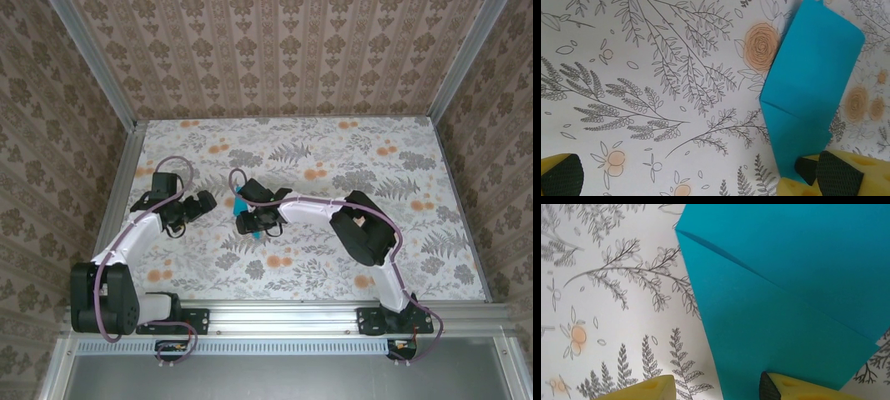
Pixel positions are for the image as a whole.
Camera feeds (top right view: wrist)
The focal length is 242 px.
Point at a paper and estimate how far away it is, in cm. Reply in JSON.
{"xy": [810, 86], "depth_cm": 22.5}
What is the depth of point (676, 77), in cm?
16.9
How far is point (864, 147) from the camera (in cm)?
27.8
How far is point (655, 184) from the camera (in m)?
0.169
